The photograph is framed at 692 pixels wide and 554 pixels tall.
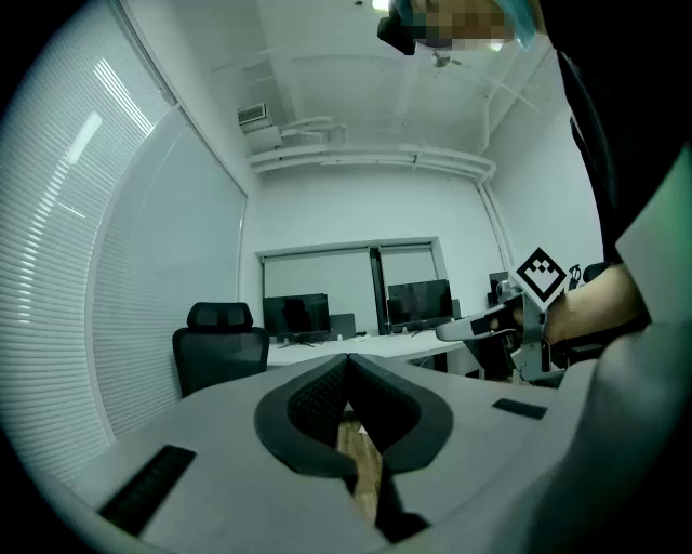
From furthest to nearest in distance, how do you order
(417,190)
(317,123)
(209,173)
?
(417,190)
(317,123)
(209,173)

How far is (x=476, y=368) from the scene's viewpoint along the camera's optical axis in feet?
4.919

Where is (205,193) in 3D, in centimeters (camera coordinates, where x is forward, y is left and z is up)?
(100.0, 111.7, 64.9)

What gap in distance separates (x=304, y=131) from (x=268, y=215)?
1.171 metres

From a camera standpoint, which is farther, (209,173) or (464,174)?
(464,174)

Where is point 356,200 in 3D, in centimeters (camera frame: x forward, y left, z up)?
(201.4, -13.9, 94.8)

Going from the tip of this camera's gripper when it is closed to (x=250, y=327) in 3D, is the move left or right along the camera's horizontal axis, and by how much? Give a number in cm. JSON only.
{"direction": "left", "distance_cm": 56.6}

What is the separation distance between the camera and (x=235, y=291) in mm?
1400

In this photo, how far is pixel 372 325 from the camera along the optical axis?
182.0 cm

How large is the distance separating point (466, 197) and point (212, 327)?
3366 millimetres

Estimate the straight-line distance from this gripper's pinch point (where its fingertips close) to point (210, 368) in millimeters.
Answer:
991

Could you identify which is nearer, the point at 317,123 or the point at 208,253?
the point at 208,253

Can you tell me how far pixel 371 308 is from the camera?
186.2cm

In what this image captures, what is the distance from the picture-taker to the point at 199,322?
703mm

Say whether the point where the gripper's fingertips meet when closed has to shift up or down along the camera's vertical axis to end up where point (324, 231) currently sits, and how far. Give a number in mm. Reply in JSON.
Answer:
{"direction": "up", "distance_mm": 564}

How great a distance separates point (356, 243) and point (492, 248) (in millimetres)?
2039

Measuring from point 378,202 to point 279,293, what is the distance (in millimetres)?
1694

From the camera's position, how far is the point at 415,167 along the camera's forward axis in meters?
2.031

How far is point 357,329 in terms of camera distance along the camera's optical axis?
1.800 metres

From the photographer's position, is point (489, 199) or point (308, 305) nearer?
point (308, 305)

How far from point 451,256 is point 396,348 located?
1474mm

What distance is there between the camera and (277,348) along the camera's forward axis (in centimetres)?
133.4

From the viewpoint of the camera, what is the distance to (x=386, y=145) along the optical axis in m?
1.717

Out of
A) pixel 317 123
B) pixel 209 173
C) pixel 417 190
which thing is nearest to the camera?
pixel 209 173

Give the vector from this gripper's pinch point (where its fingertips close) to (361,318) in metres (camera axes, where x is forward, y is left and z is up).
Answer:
(1.723, -0.177, -0.459)

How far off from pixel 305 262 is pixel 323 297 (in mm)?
660

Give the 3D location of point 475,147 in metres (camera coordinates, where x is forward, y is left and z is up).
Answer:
(1.884, -2.153, 2.100)
